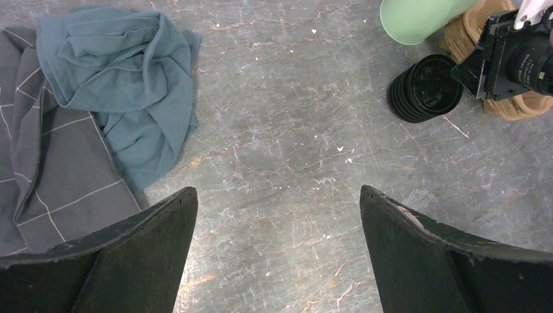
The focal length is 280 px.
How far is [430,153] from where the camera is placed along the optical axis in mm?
498

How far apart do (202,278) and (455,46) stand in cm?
54.5

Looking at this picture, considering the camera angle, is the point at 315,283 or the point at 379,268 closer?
the point at 379,268

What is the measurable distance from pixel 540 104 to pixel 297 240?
45.6 cm

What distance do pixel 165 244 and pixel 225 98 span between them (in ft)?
1.158

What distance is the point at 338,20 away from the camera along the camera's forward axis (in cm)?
48.4

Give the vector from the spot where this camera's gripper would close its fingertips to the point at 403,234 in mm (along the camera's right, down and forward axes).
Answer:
(44, 8, -53)

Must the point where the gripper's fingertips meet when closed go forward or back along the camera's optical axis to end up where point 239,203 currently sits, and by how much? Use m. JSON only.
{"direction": "forward", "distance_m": 0.277}

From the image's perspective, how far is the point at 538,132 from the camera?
55.0cm

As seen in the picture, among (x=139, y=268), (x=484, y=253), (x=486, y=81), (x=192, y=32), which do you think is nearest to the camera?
(x=484, y=253)

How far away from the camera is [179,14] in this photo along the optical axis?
0.431 meters

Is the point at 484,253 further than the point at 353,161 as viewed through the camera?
No

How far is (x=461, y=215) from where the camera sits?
19.71 inches

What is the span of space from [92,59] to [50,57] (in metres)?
0.042

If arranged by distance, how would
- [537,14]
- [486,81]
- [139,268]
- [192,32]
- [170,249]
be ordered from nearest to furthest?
[139,268], [170,249], [537,14], [486,81], [192,32]

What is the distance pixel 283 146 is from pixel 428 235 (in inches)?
14.47

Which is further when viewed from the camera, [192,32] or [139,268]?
[192,32]

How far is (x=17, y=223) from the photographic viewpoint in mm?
331

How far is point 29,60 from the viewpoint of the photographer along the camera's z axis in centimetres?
31.6

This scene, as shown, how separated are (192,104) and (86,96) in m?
0.134

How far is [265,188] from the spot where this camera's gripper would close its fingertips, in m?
0.289

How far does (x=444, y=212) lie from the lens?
49.4 cm

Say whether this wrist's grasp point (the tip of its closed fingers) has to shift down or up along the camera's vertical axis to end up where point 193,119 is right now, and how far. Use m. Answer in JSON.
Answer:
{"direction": "up", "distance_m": 0.074}

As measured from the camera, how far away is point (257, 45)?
45.2 cm

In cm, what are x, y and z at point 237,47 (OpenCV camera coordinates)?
(-7.0, -17.4, 44.5)

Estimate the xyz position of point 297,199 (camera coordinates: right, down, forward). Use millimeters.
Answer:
(25, 66, 444)

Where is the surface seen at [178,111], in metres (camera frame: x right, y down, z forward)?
(-0.139, -0.062, 0.382)
